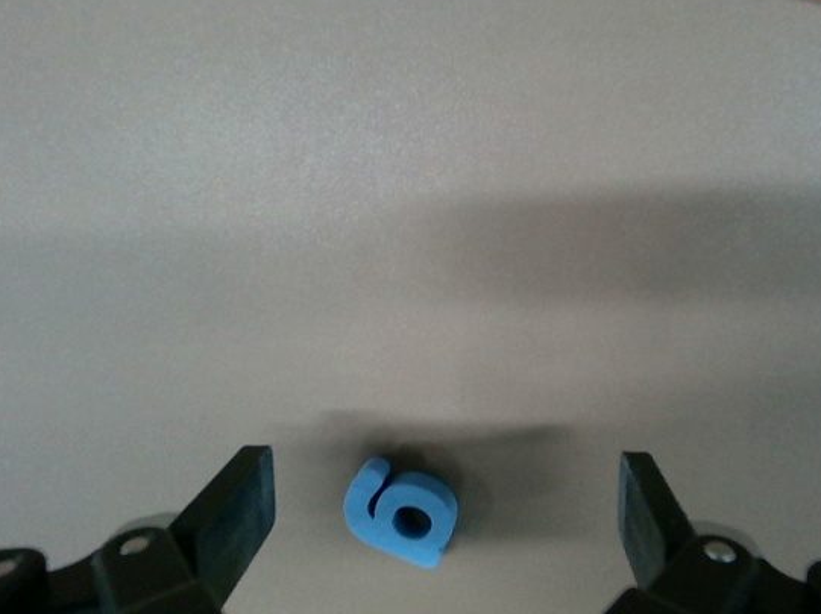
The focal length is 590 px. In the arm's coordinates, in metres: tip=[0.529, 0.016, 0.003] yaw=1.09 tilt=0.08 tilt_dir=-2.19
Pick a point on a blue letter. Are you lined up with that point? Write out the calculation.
Blue letter: pixel (401, 511)
Going straight down, the gripper lands at: (452, 462)
Error right in the image ≈ -0.015 m
Error up in the image ≈ -0.015 m
Image right, in the arm's axes = (cos(yaw), sin(yaw)) = (cos(1.09), sin(1.09)) = (0.462, 0.887)
Image up, in the arm's axes = (-sin(yaw), cos(yaw)) = (-0.887, 0.462)
Move = error right × image right + error up × image up = -0.015 × (0.462, 0.887) + (-0.015) × (-0.887, 0.462) = (0.006, -0.020) m
Target = tip + move = (0.529, 0.016) + (0.006, -0.020) = (0.535, -0.004) m
Distance to move = √(0.006² + (-0.020)²) = 0.021 m
Lined up (within 0.02 m)? 0.021 ≥ 0.02, so no
